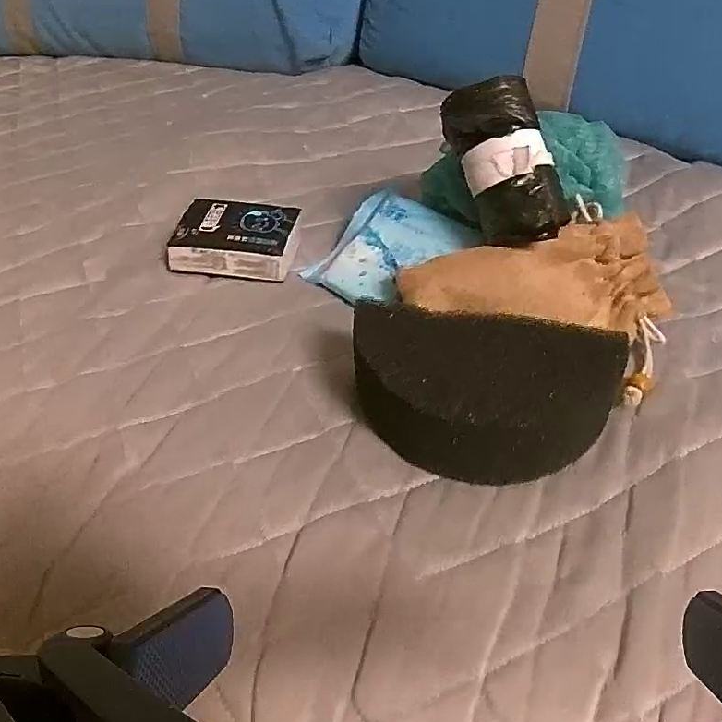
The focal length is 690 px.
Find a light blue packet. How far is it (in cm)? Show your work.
Position in the image: (387, 244)
Edge pixels: (320, 287), (436, 210)
Apparent size = √((436 - 320)² + (287 - 210)²) = 139 px
Actual size ≈ 7.7 cm
Depth = focal length × actual size / apparent size = 690 × 7.7 / 139 = 38.2 cm
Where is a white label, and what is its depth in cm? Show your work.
Position in the image: (502, 156)
Edge pixels: (464, 175), (544, 142)
Apparent size = √((544 - 464)² + (175 - 142)²) = 87 px
Actual size ≈ 4.2 cm
Depth = focal length × actual size / apparent size = 690 × 4.2 / 87 = 33.3 cm
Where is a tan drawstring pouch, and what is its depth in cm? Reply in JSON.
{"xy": [535, 273], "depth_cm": 32.5}
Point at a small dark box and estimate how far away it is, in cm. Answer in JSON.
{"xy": [234, 241], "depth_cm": 35.7}
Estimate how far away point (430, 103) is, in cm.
53.3
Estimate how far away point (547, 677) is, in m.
0.239
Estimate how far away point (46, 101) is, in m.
0.525
